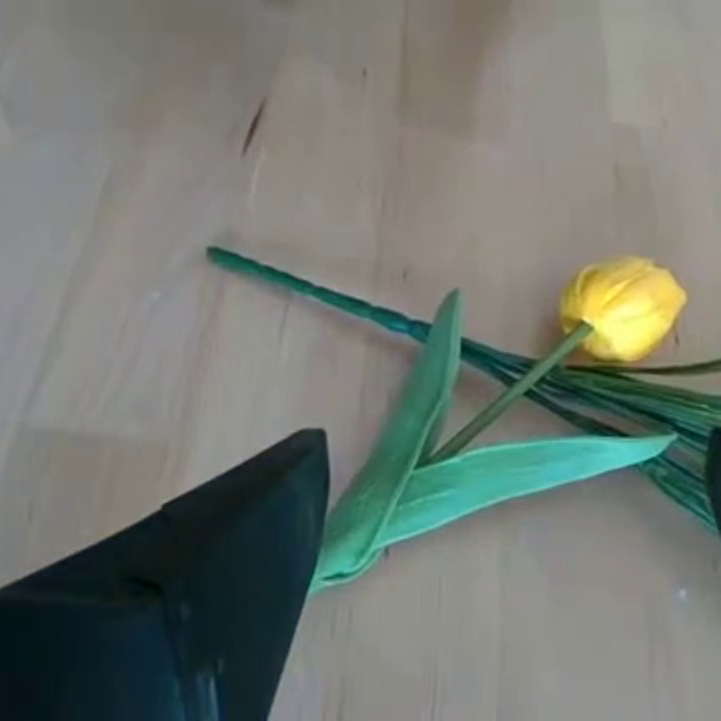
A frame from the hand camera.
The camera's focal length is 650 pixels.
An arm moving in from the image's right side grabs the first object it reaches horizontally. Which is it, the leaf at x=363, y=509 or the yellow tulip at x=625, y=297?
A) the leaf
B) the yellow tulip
B

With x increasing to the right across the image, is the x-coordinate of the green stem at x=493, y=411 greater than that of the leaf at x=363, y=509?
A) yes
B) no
A

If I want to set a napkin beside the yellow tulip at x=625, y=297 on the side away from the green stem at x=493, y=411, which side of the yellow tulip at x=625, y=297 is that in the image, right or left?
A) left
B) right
B

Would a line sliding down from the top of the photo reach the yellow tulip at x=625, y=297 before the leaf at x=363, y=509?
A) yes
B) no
A

